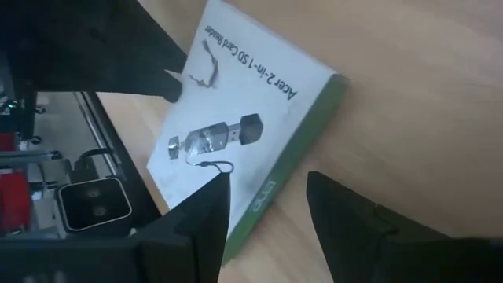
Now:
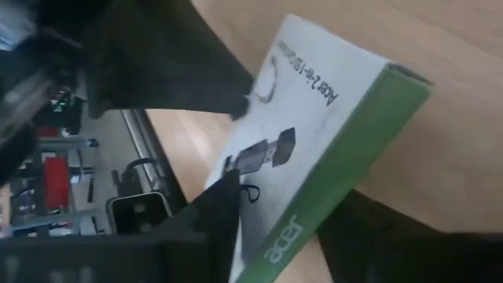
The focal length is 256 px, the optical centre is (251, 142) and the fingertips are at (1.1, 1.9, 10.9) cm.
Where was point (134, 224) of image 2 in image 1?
[88, 209]
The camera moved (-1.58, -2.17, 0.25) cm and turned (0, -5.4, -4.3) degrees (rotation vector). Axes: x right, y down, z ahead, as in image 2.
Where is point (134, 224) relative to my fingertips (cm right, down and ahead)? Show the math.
Match in image 1: (88, 209)
Lens distortion: small
With the camera's turn undone = (88, 209) rotated by (0, 5.4, 4.3) degrees = (116, 195)
Parallax in y = 195 - 224 = -29 px
Pixels from centre = 195 - 142 = 53 px
Depth = (focal length * move down - pixels from centre * move ahead) / parallax = (256 * (-2.17) - 53 * 0.25) / (-29) = (-555.52 - 13.25) / (-29) = -568.77 / (-29) = 19.6 cm
Right of the camera = (x - centre x) * depth / focal length = (134 - 251) * 19.6 / 256 = -9.0 cm
Down from the camera = (y - centre y) * depth / focal length = (224 - 142) * 19.6 / 256 = 6.3 cm
Offset = (right, down, depth) - fingertips = (-9.0, 6.3, 19.6) - (1.1, 1.9, 10.9) = (-10.1, 4.4, 8.7) cm
If I closed now, would that point be between the fingertips? no
